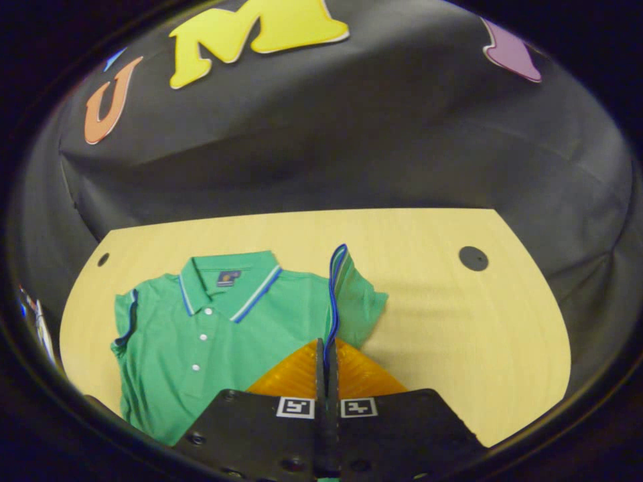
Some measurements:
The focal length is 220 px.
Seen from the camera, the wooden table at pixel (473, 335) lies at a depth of 0.179 m.
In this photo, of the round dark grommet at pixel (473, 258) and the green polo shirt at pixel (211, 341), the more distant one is the round dark grommet.
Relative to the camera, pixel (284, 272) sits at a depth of 0.286 m.
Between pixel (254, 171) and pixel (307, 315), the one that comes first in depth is pixel (307, 315).
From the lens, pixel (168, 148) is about 0.322 m away.
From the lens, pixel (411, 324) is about 0.207 m away.
